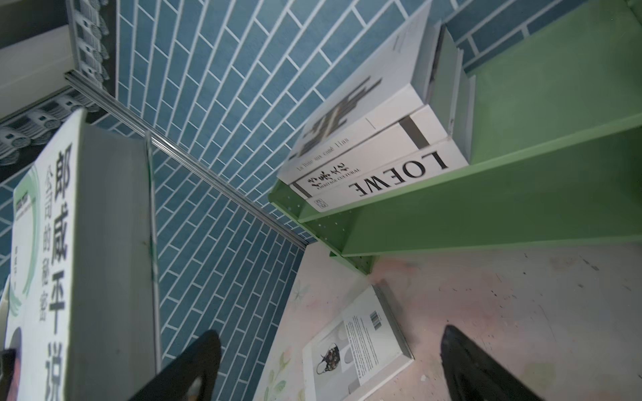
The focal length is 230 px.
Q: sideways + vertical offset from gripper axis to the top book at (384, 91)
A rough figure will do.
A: Needs 0.07 metres to the right and 0.08 metres up to point at the top book at (384, 91).
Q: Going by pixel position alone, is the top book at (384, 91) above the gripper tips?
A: Yes.
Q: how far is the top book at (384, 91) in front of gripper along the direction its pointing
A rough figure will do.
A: Looks like 0.21 metres.
